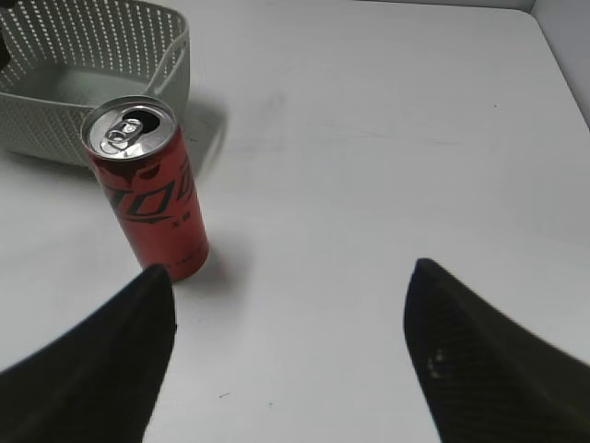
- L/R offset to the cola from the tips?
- Estimate: 8.1 centimeters left.
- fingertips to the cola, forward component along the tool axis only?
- 14.7 centimeters or so.
